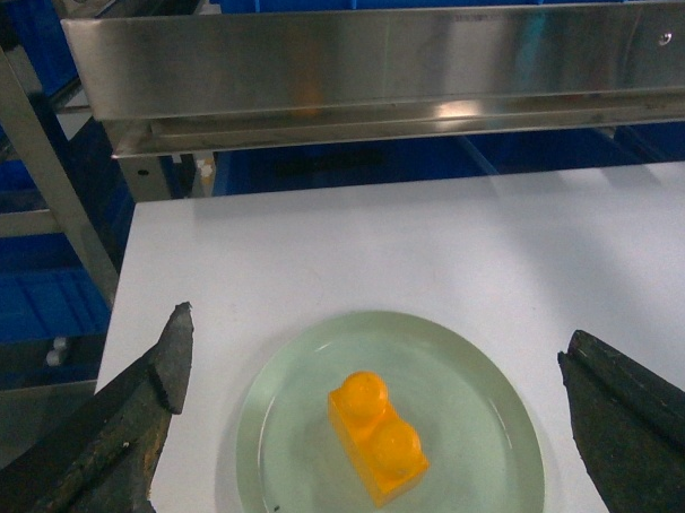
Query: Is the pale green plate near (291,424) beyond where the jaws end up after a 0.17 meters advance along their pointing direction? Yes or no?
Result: No
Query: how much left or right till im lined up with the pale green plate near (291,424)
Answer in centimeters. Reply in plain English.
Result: Relative to the jaws, the side-to-side position of the pale green plate near (291,424) is 3 centimeters left.
